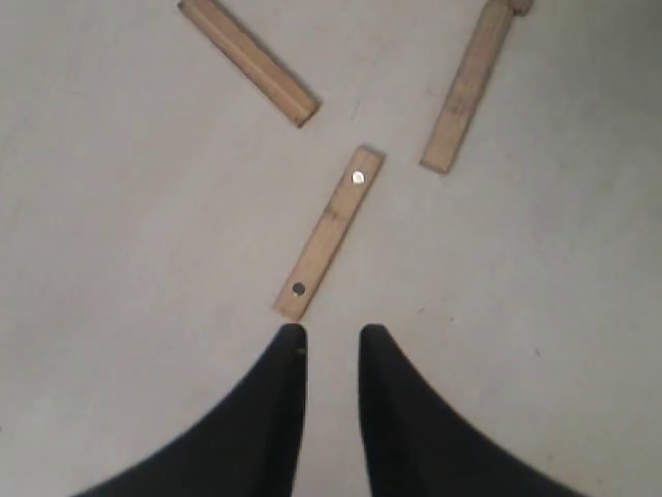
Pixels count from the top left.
> Could you tell me the width of the dotted stick seen at [329, 233]? Report lengths in centimeters. Number only.
1.9
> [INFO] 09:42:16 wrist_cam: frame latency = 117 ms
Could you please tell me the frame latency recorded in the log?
117 ms
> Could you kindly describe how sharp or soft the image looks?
Somewhat soft and slightly blurry
> Whats the length of the dotted stick seen at [329, 233]
Report lengths in centimeters. Number only.
11.5
> Could you estimate how far the dotted stick seen at [329, 233] is from the camera? Report lengths in centimeters. Number only.
30.8
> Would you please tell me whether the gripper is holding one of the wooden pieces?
No, it isn't.
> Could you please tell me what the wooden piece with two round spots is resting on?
A pale, flat surface
